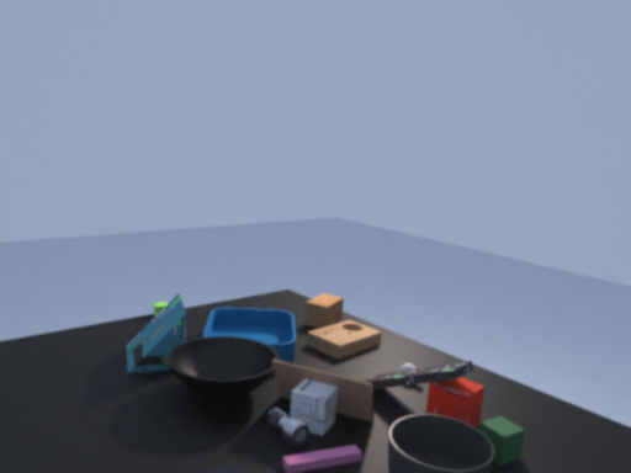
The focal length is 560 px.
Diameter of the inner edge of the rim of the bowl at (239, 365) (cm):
14.6
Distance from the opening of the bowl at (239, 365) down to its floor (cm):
4.8
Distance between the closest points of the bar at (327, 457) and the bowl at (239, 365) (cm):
12.6
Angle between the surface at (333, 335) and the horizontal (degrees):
2
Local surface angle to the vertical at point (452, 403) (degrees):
0
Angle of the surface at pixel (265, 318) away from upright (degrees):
0
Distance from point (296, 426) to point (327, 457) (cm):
5.2
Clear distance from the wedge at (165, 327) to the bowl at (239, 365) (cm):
1.5
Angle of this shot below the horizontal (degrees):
11
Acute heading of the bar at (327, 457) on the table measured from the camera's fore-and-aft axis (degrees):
67
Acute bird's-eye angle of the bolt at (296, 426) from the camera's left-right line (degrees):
52
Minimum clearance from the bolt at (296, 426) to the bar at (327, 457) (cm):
2.5
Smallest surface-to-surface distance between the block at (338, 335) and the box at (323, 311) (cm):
3.3
